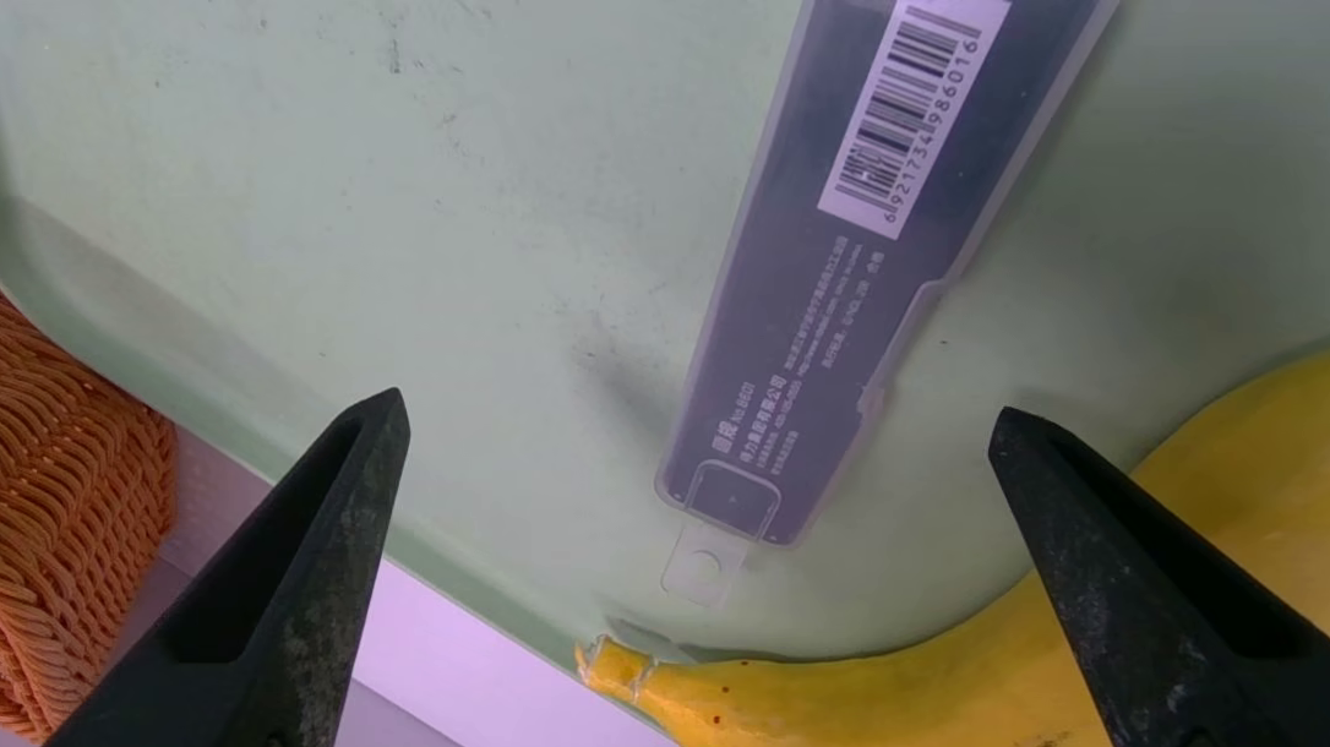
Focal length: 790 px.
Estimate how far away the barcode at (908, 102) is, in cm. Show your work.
Physical size ≈ 1.3 cm
Edge pixels: (866, 82), (952, 123)
Size in pixels = √((952 − 866)² + (123 − 82)²) = 95 px
Distance from the camera = focal length × physical size ÷ size in pixels = 790 × 1.3 ÷ 95 = 10.8 cm
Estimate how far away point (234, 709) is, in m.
0.069
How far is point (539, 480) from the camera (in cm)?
21.9
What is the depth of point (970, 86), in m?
0.101
